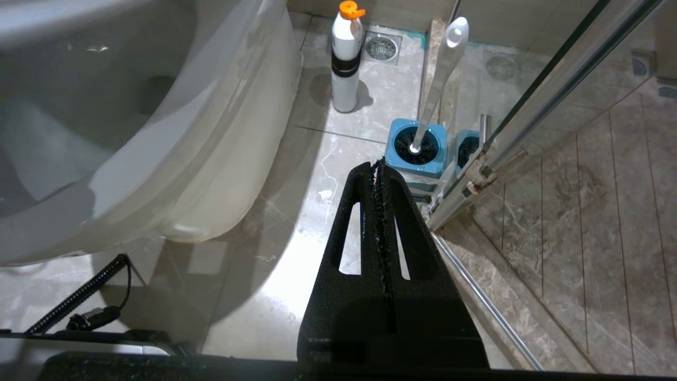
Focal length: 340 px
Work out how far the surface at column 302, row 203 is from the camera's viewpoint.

About 73.6 cm.

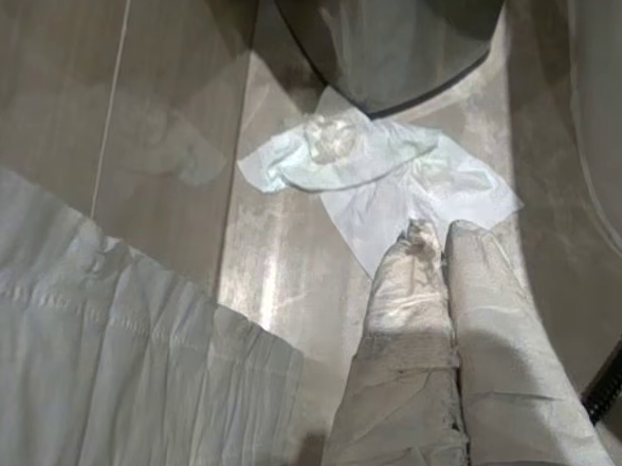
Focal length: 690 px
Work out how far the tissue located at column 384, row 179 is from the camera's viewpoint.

About 69.2 cm.

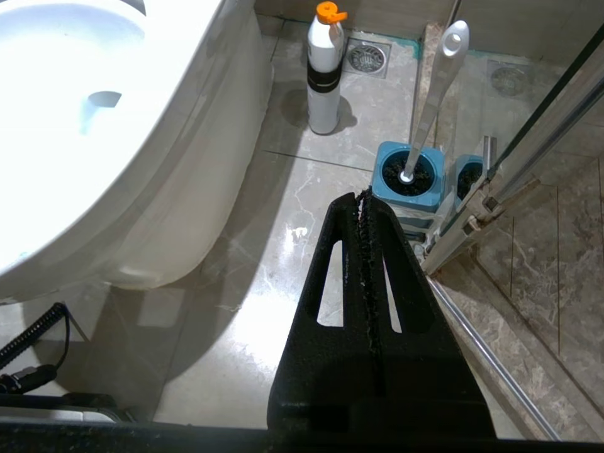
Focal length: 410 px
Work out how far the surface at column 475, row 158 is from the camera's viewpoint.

About 45.6 cm.

